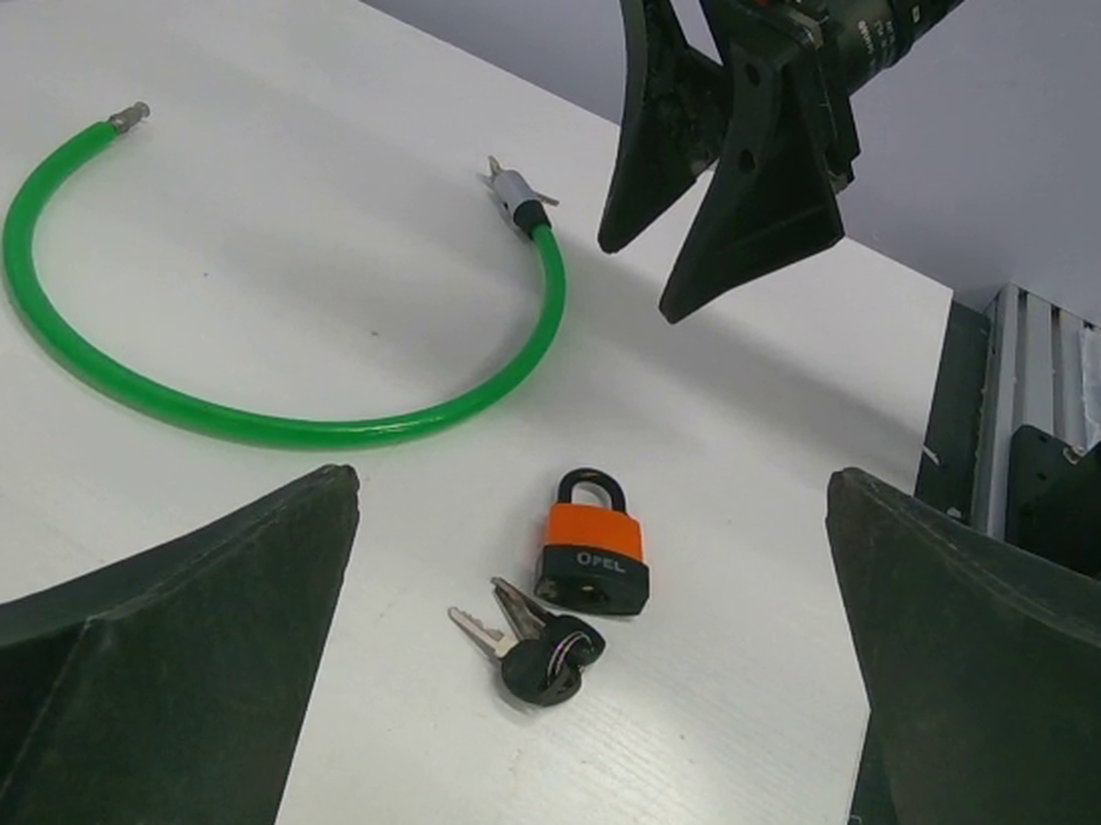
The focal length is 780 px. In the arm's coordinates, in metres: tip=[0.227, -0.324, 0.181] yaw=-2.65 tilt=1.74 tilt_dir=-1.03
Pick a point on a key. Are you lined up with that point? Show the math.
Key: pixel (578, 646)
Going straight down, the gripper lands at: (448, 821)
Gap right in the image ≈ 0.037 m
Gap up in the image ≈ 0.061 m
Image right, in the arm's axes = (cos(yaw), sin(yaw)) = (cos(-2.65), sin(-2.65)) = (-0.882, -0.472)
Image up, in the arm's axes = (-sin(yaw), cos(yaw)) = (0.472, -0.882)
Move = gap right × image right + gap up × image up = 0.037 × (-0.882, -0.472) + 0.061 × (0.472, -0.882) = (-0.004, -0.071) m
Target = tip + move = (0.227, -0.324) + (-0.004, -0.071) = (0.223, -0.395) m
Distance to move = √((-0.004)² + (-0.071)²) = 0.071 m
Lined up (within 0.02 m)? 0.071 ≥ 0.02, so no
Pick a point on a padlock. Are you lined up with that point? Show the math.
Padlock: pixel (592, 570)
Going straight down, the gripper lands at: (448, 821)
Gap right in the image ≈ 0.039 m
Gap up in the image ≈ 0.088 m
Image right, in the arm's axes = (cos(yaw), sin(yaw)) = (cos(-2.65), sin(-2.65)) = (-0.882, -0.472)
Image up, in the arm's axes = (-sin(yaw), cos(yaw)) = (0.472, -0.882)
Move = gap right × image right + gap up × image up = 0.039 × (-0.882, -0.472) + 0.088 × (0.472, -0.882) = (0.007, -0.096) m
Target = tip + move = (0.227, -0.324) + (0.007, -0.096) = (0.234, -0.420) m
Distance to move = √(0.007² + (-0.096)²) = 0.096 m
Lined up (within 0.02 m)? 0.096 ≥ 0.02, so no
